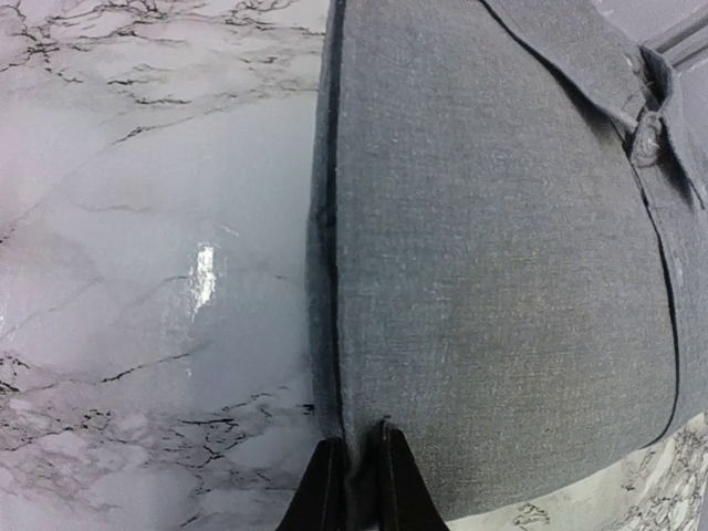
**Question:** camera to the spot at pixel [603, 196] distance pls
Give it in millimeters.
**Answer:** Roughly 98 millimeters from the viewpoint.

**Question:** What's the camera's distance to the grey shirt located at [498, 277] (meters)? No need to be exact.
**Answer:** I'd estimate 0.09 meters.

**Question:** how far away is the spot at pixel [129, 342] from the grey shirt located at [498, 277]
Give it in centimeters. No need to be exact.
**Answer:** Somewhere around 9 centimeters.

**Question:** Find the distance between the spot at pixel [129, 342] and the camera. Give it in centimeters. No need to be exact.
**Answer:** Its depth is about 9 centimeters.

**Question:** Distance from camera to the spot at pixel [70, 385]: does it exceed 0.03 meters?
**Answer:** yes

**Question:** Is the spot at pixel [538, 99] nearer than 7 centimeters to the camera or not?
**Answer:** no

